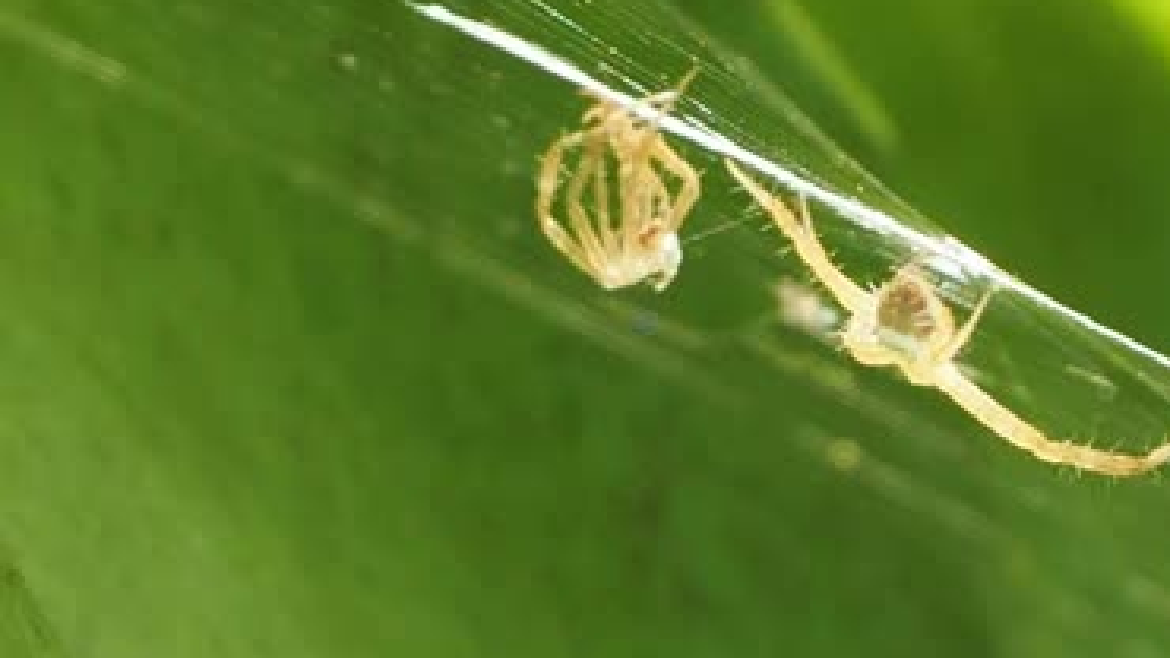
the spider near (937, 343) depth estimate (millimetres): 156
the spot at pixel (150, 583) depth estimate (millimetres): 153
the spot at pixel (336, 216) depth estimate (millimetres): 172
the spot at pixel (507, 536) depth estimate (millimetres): 178
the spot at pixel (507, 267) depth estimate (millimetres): 180
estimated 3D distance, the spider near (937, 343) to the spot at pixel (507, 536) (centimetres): 3.0
